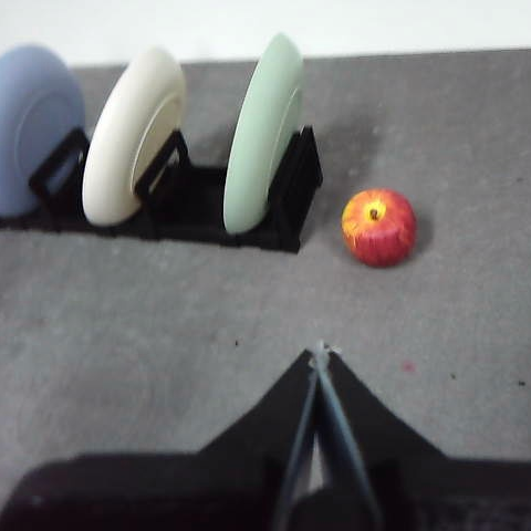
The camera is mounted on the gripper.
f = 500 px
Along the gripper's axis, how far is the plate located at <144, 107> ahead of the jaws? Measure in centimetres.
About 36.8 cm.
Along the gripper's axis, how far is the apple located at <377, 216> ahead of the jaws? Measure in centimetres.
About 32.6 cm.
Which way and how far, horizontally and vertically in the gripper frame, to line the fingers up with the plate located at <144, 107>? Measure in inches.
Aligning the claw with the plate located at <144, 107> in the tool frame takes 6.5 in to the left and 1.6 in up.
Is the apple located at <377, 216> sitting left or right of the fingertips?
right
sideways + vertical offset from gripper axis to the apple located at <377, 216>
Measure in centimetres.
To line the gripper up with the apple located at <377, 216> in its own frame, it should move 5.0 cm to the right and 5.2 cm down.
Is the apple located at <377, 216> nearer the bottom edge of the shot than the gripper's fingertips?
No.
